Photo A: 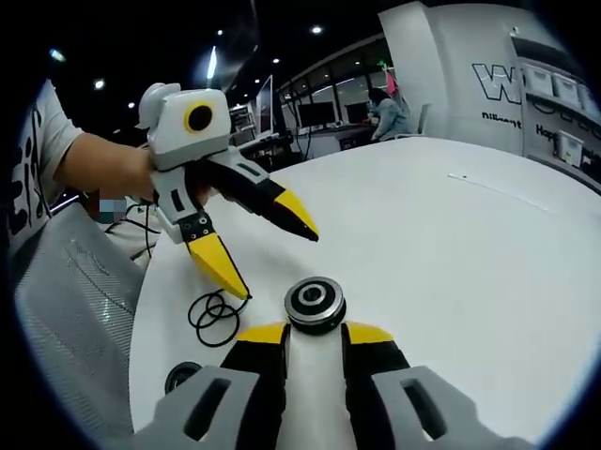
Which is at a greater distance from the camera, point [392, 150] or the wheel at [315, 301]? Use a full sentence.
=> Of point [392, 150] and the wheel at [315, 301], the more distant from the viewpoint is point [392, 150].
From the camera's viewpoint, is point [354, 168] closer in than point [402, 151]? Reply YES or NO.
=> YES
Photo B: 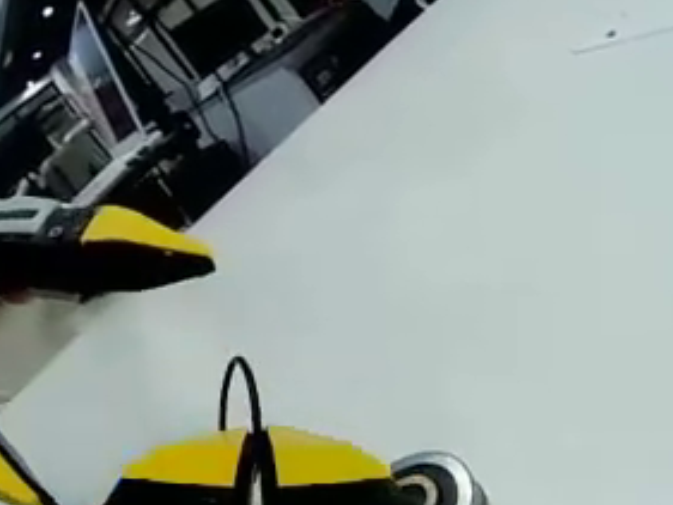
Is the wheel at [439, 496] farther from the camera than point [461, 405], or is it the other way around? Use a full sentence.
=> Measured from the camera, the farther of the wheel at [439, 496] and point [461, 405] is point [461, 405].
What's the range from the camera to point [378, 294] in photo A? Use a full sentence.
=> The range from the camera to point [378, 294] in photo A is 14.1 cm.
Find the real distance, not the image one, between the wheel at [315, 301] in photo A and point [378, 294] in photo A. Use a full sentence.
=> A straight line from the wheel at [315, 301] in photo A to point [378, 294] in photo A would be 5.2 cm long.
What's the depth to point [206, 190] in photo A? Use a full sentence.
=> Measured from the camera, point [206, 190] in photo A is 18.9 cm away.
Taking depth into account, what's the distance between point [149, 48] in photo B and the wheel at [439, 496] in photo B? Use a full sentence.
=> Measured point to point, point [149, 48] in photo B and the wheel at [439, 496] in photo B are 521.0 cm apart.
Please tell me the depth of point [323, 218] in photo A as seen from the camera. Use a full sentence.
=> From where the picture was taken, point [323, 218] in photo A is about 26.7 cm away.
